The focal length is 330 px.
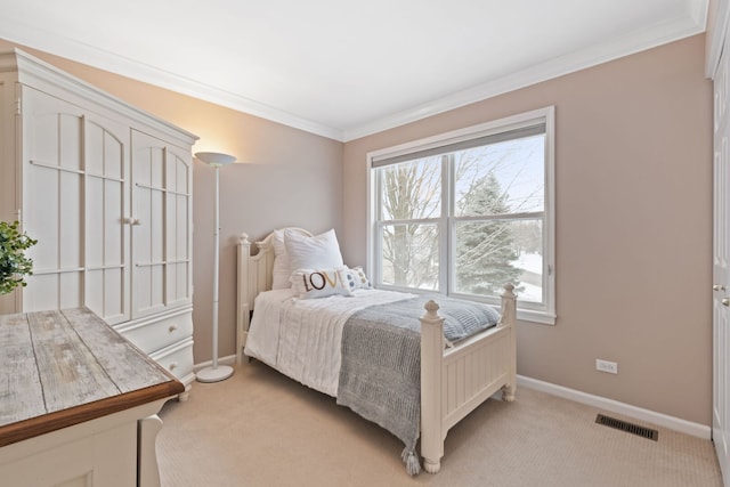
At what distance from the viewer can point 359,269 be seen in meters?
3.42

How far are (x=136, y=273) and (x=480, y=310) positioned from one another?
2.22 metres

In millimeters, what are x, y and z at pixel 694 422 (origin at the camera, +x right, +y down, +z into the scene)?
(1947, 1060, 1981)

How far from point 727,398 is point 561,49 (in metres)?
2.24

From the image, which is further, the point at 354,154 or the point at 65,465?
the point at 354,154

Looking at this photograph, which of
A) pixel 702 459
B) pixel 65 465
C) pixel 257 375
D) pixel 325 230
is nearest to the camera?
pixel 65 465

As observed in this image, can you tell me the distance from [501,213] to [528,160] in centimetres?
48

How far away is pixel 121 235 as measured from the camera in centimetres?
193

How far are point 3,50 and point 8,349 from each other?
1403 mm

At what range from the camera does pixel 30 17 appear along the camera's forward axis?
2018 mm

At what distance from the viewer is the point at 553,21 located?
6.75 ft

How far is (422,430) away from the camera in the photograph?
169cm

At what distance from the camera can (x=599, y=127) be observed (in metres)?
2.32

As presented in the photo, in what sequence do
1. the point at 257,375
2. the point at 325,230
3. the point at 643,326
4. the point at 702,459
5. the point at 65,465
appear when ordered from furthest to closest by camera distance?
the point at 325,230 > the point at 257,375 > the point at 643,326 > the point at 702,459 > the point at 65,465

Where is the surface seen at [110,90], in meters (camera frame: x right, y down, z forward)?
(-1.86, -1.11, 2.44)

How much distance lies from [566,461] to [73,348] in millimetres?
2194

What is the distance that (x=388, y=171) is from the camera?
3.79 metres

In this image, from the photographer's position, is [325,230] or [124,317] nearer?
[124,317]

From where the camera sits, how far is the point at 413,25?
2.10 m

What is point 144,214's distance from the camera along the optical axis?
2.08 meters

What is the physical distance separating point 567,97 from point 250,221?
285 centimetres

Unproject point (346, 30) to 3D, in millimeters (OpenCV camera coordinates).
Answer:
(-121, -1369, 2148)

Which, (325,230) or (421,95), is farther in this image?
(325,230)
